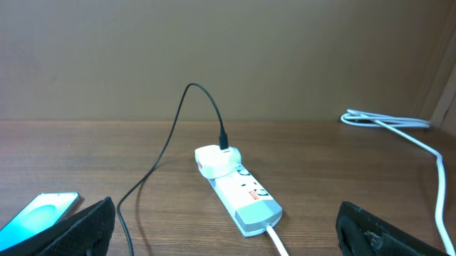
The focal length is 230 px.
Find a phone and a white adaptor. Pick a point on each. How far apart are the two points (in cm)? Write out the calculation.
Phone: pixel (48, 208), depth: about 34.1 cm
White adaptor: pixel (254, 209), depth: about 31.4 cm
Offset in the image plane: about 30.3 cm
Depth offset = 34.1 - 31.4 = 2.7 cm
Total distance = sqrt(offset in the image plane^2 + depth offset^2) = sqrt(30.3^2 + 2.7^2) = 30.4 cm
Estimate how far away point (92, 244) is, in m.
0.08
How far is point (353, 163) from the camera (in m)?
0.46
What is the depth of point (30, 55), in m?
0.58
